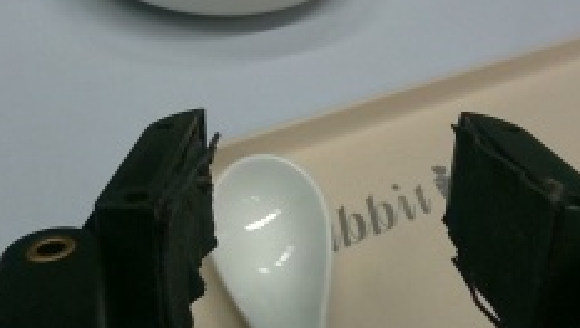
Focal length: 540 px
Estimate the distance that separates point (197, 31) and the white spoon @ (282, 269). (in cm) 15.7 cm
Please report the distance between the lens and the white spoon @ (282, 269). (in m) 0.189 m
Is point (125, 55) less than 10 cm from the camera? nope
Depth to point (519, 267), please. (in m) 0.083 m
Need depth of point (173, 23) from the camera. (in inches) 11.6 in
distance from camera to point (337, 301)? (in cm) 18.7 cm
